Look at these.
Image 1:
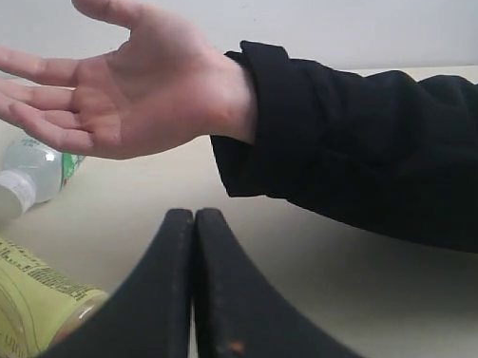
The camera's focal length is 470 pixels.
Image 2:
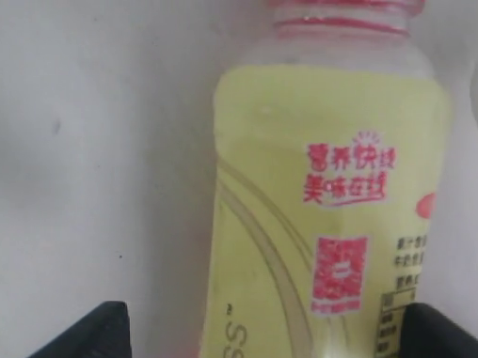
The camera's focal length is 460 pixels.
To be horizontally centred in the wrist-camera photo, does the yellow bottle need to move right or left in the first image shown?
right

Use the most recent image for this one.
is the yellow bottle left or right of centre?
right

